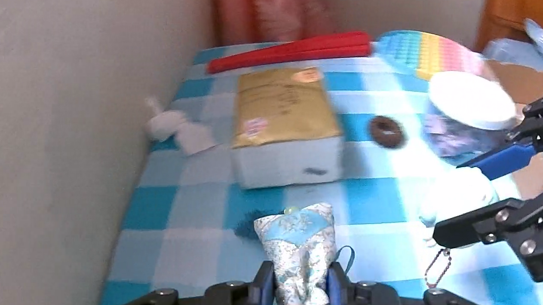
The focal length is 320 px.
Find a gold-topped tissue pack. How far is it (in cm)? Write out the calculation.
Location: (286, 128)
Endpoints: (234, 130), (337, 122)
Size in pixels = √((337 - 234)² + (130 - 122)²) = 103 px
True size ≈ 9.3 cm
Depth = focal length × true size / size in pixels = 320 × 9.3 / 103 = 28.9 cm
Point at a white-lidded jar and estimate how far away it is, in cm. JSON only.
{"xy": [469, 111], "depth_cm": 28.2}
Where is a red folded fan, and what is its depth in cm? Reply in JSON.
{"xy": [289, 50], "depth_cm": 49.3}
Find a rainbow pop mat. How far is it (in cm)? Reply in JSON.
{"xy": [430, 50], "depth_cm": 51.4}
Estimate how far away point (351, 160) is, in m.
0.337
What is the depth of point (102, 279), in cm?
24.4
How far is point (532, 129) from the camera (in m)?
0.144
